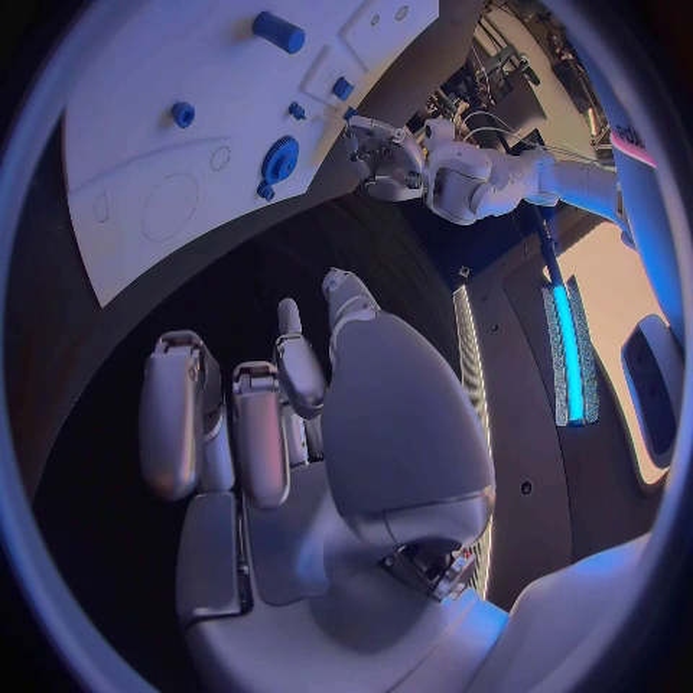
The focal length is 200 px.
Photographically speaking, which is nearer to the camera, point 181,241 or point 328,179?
point 181,241

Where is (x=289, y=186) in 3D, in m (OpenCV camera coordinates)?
(-0.095, -0.234, 0.305)

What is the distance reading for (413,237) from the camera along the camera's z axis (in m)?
2.175

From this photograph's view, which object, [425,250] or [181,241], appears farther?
[425,250]

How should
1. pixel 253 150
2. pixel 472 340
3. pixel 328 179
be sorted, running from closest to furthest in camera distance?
pixel 253 150 → pixel 328 179 → pixel 472 340

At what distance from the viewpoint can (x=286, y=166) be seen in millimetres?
216

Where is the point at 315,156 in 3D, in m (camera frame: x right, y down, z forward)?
(-0.047, -0.276, 0.289)

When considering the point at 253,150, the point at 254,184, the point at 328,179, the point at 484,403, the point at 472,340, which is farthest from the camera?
the point at 472,340

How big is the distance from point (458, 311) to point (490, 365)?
0.831m

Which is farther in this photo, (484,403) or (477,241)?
(477,241)

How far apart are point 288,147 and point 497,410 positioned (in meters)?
1.844

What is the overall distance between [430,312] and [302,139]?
1.772 meters

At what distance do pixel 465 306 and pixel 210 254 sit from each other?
2.578m

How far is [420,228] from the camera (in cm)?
214.3

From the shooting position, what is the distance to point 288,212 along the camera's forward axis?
40.8cm

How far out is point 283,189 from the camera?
0.297m

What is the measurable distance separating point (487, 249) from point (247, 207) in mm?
2945

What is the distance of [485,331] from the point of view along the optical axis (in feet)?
5.789

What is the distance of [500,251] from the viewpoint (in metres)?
2.067

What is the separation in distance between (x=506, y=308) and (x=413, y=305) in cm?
122.2

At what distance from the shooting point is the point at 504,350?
1.486 meters

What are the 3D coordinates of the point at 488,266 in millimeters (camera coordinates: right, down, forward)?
(2034, -885, 2159)

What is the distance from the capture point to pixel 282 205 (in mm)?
361
